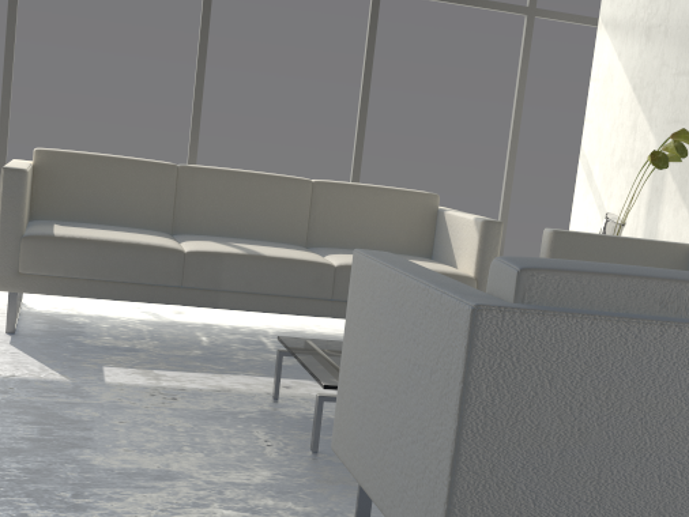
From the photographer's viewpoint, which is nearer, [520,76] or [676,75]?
[676,75]

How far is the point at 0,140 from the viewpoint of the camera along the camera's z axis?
674cm

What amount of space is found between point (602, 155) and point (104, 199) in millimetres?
2570

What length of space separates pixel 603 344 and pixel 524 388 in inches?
5.6

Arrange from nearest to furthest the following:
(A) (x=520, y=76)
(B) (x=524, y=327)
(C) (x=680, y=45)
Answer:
1. (B) (x=524, y=327)
2. (C) (x=680, y=45)
3. (A) (x=520, y=76)

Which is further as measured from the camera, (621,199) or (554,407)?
(621,199)

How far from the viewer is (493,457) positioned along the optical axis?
181 centimetres

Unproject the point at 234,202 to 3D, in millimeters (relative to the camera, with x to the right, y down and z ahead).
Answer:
(-455, -233, 5091)

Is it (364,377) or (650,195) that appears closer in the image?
(364,377)

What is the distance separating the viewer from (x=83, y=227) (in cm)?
466

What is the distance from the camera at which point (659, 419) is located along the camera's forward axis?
186 cm

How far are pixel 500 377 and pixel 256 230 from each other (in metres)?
3.40

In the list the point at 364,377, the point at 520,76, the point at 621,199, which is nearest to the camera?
the point at 364,377

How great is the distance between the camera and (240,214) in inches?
201

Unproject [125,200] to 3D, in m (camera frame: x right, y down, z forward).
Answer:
(-0.89, -0.23, 4.99)

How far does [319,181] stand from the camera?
17.0 ft

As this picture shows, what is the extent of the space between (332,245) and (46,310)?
121 centimetres

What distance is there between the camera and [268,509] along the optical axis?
263 cm

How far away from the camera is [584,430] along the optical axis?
1.83 metres

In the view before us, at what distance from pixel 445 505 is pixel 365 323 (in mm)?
634

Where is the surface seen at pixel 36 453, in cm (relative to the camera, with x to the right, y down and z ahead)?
(-73, 46, 287)

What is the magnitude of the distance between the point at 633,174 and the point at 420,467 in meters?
4.08

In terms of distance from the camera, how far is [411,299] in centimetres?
209
